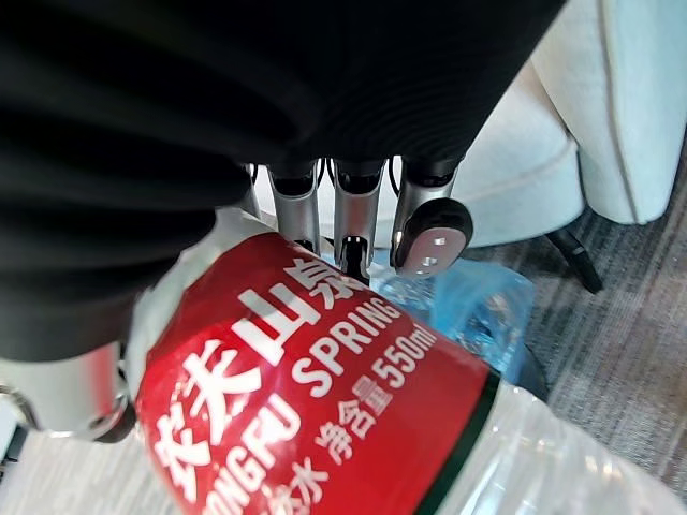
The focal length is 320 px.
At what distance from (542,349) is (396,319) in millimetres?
546

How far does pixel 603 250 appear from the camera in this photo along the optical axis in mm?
491

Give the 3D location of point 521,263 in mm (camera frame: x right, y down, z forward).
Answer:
(334, -12, 578)

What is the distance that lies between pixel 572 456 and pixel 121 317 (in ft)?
0.324

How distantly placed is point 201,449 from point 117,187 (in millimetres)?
52

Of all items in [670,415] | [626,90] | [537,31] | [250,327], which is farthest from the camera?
[670,415]

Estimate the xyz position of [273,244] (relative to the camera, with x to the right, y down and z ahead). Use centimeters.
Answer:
(-1.7, -0.7, 9.2)

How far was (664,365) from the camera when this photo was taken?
41.0 cm

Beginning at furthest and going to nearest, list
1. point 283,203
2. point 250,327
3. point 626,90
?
1. point 626,90
2. point 283,203
3. point 250,327

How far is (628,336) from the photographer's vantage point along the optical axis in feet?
1.462

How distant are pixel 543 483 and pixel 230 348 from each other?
0.069 m

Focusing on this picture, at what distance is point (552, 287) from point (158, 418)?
1.996 feet

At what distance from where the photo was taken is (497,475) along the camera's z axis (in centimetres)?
6.1

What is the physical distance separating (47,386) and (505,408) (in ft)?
0.326

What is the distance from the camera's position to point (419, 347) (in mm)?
77

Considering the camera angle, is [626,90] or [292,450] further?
[626,90]

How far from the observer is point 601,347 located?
18.22 inches

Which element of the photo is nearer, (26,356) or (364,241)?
(26,356)

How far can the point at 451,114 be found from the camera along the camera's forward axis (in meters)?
0.062

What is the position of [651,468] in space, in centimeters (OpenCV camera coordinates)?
(39.2, 24.5, 38.8)

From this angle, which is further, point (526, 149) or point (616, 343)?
point (616, 343)

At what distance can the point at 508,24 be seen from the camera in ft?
0.156

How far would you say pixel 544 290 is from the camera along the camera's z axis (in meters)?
0.539
